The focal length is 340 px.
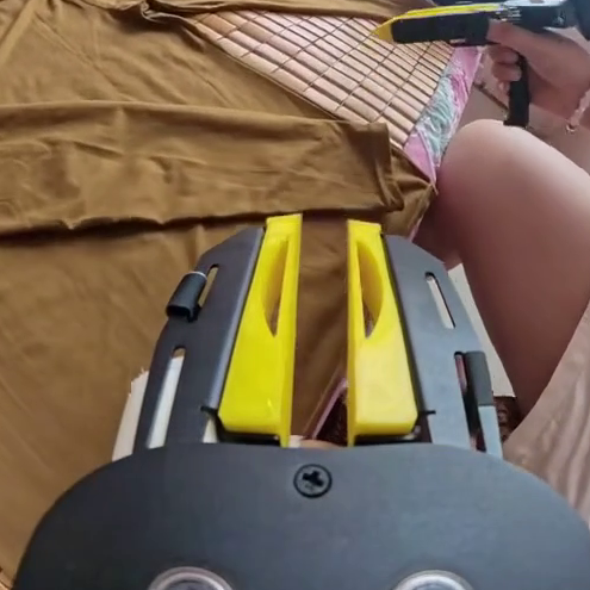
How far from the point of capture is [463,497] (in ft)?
0.162

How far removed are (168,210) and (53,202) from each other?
10.4cm

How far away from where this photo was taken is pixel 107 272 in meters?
0.240

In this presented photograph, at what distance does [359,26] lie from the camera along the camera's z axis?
16.63 inches

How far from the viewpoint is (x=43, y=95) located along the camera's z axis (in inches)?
10.09

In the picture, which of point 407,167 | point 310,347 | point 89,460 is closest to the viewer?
point 89,460

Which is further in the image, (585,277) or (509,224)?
(509,224)

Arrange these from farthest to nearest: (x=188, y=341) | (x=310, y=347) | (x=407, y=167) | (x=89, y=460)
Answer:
(x=407, y=167)
(x=310, y=347)
(x=89, y=460)
(x=188, y=341)

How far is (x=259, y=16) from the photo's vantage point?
368 mm

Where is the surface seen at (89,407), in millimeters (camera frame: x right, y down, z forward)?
(-144, 85, 213)

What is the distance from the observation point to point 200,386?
0.241 ft

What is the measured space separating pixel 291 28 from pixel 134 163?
316 millimetres

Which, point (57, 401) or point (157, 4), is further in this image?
point (157, 4)

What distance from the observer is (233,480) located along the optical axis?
0.054m

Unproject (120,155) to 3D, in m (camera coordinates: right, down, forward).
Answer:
(-0.160, -0.117, 0.263)

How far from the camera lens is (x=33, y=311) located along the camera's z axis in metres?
0.216

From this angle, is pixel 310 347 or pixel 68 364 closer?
pixel 68 364

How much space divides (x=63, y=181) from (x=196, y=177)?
121 millimetres

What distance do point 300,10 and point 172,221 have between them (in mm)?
414

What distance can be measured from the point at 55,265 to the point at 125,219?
68mm

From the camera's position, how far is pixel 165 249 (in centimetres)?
25.6

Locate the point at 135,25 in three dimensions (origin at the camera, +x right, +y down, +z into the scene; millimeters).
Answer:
(-217, -326, 310)

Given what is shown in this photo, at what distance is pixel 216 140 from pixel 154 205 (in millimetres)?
90
